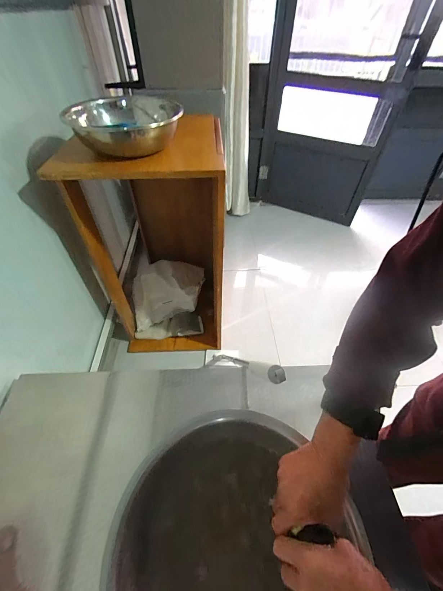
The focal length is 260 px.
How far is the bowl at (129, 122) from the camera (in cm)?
68.9
